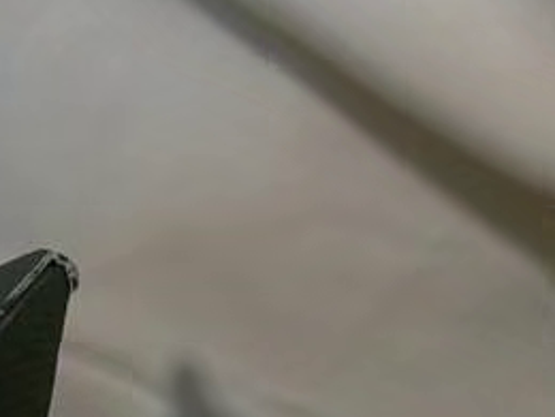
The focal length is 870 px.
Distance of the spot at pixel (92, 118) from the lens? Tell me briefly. Somewhere near 14.3 centimetres.
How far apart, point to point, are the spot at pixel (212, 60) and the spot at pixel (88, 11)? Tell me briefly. About 2.3 centimetres.
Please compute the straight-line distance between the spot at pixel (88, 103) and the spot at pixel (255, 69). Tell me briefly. 2.9 centimetres or so.
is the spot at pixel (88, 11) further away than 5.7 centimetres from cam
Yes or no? yes
